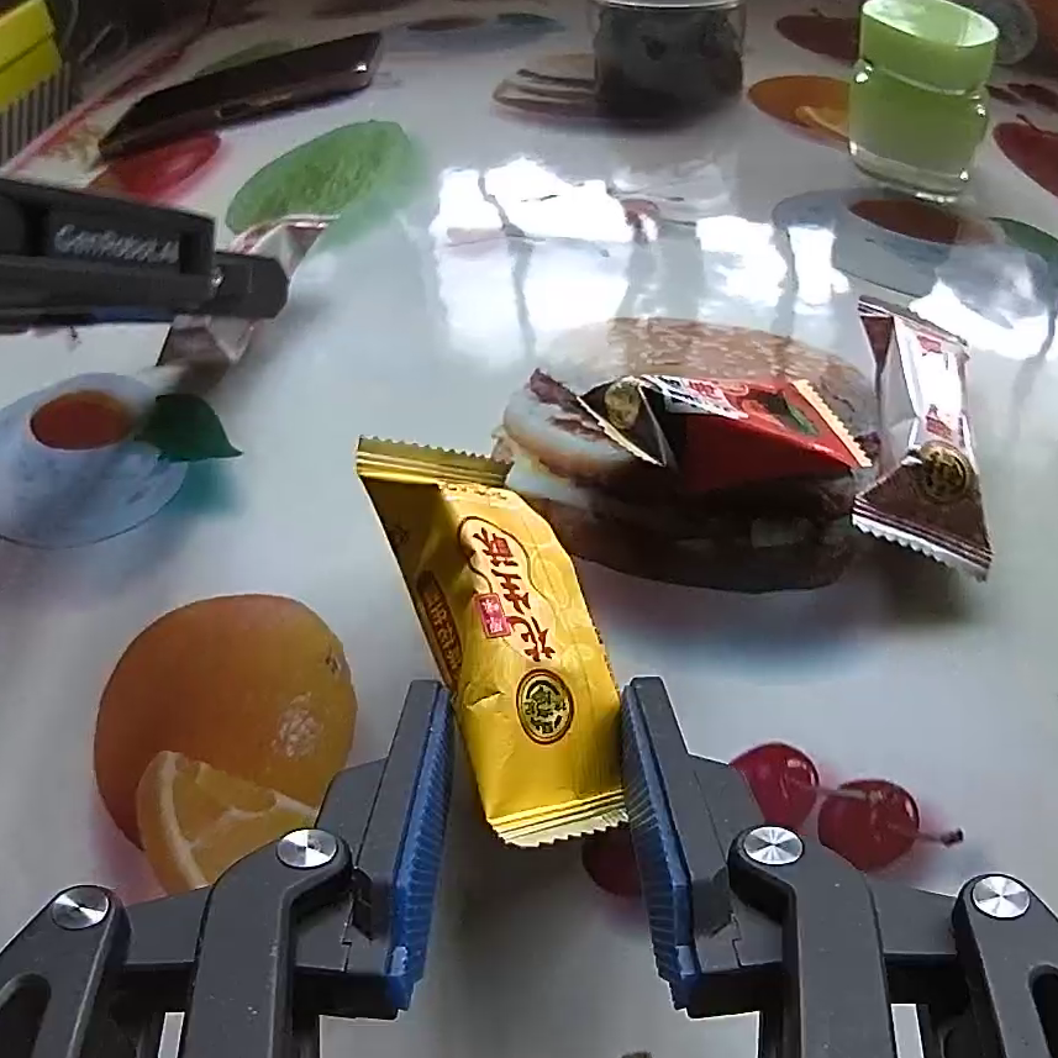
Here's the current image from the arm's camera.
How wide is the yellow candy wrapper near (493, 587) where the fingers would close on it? 2.7 cm
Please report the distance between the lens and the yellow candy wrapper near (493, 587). 12.2 cm
